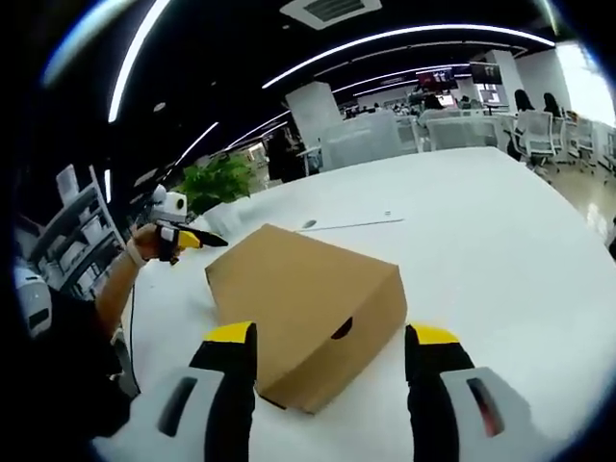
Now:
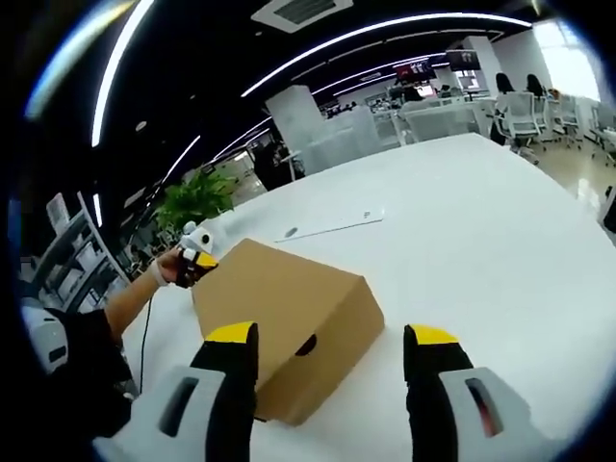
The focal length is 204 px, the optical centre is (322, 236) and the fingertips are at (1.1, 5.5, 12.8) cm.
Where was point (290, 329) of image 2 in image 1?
[324, 312]
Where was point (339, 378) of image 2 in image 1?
[364, 365]
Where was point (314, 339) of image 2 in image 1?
[350, 321]
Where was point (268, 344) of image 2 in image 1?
[289, 333]
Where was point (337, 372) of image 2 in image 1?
[363, 358]
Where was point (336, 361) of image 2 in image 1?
[364, 346]
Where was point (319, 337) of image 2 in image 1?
[354, 320]
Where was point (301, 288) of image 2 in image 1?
[334, 273]
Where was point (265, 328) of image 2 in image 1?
[286, 318]
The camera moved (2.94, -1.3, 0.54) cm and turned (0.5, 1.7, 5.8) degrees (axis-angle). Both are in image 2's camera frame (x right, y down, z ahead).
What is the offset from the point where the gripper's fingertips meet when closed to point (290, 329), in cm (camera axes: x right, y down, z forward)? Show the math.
Match in image 1: (324, 312)
Lens distortion: too large to triangulate
Estimated depth ≈ 15.1 cm
Right of the camera ≈ -2.6 cm
Down from the camera ≈ 7.6 cm
From the fingertips = (right, down, depth) - fingertips = (-2.6, 7.6, 15.1) - (1.1, 5.5, 12.8) = (-3.7, 2.1, 2.3) cm
Between the fingers? no
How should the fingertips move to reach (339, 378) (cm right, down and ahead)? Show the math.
Match in image 1: (364, 365)
Lens distortion: too large to triangulate
Estimated depth ≈ 16.3 cm
Right of the camera ≈ 1.7 cm
Down from the camera ≈ 14.0 cm
From the fingertips = (right, down, depth) - fingertips = (1.7, 14.0, 16.3) - (1.1, 5.5, 12.8) = (0.6, 8.5, 3.5) cm
Between the fingers? no
